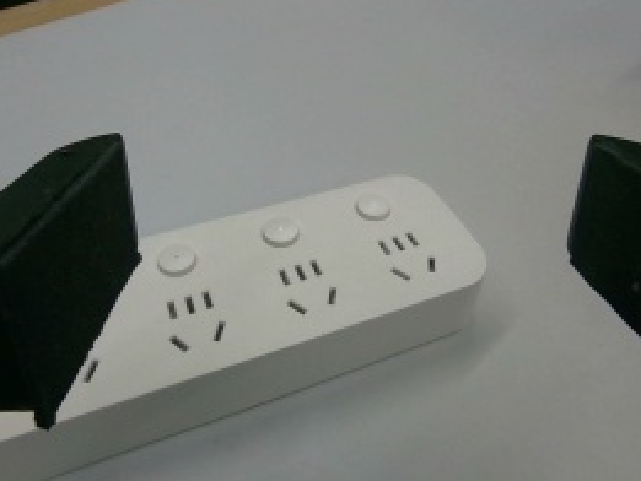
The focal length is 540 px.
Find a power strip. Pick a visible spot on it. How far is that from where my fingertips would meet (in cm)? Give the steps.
Where the fingertips would meet: at (338, 163), depth ≈ 10.8 cm
Power strip: at (276, 295), depth ≈ 19.4 cm
Forward = object depth - fingertip depth = 19.4 - 10.8 = 8.6 cm
Right of the fingertips ≈ -1.9 cm
Down from the fingertips ≈ 4.4 cm
Distance = √(forward² + right² + down²) = √(8.6² + (-1.9)² + 4.4²) = 9.8 cm
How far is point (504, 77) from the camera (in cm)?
38.2
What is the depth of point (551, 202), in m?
0.282
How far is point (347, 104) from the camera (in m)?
0.350
